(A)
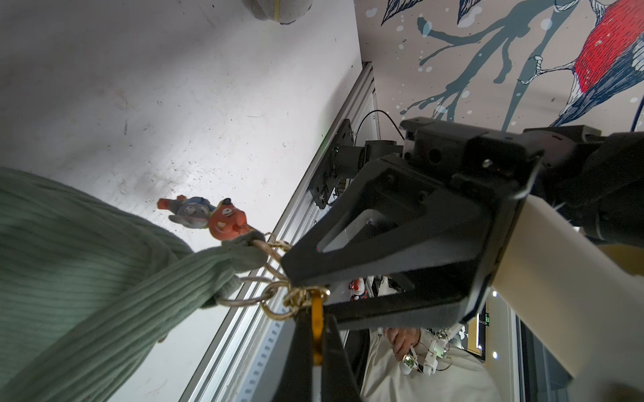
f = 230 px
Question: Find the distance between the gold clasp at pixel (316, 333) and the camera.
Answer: 8.2 cm

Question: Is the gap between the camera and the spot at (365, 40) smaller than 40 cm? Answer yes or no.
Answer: no

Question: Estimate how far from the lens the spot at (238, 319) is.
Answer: 30.1 cm

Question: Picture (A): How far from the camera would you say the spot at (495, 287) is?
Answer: 11.5 cm

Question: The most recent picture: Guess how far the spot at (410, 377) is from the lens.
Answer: 81.7 cm

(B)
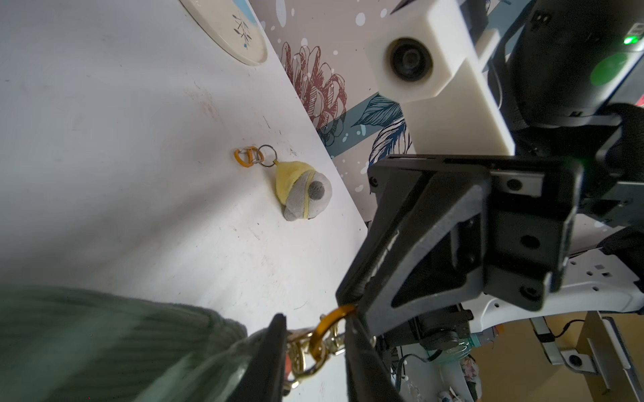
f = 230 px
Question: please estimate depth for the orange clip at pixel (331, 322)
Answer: 10.5 cm

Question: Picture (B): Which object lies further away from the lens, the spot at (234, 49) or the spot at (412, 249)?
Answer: the spot at (234, 49)

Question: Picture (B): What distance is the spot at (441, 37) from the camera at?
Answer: 7.5 cm

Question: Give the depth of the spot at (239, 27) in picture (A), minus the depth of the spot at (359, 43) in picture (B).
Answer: -30.0 cm

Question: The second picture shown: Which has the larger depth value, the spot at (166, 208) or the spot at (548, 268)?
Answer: the spot at (166, 208)

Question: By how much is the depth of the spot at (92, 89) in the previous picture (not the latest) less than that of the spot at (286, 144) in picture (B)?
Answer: 24.0 cm

